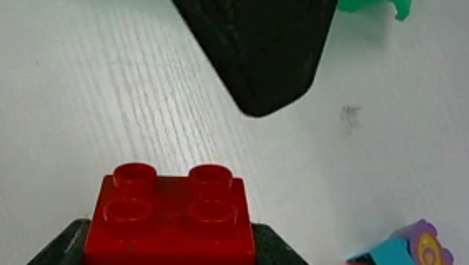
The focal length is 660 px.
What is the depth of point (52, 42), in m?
0.38
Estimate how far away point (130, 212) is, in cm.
12.7
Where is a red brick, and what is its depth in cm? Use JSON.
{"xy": [170, 255], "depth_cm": 11.9}
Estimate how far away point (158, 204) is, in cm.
13.3
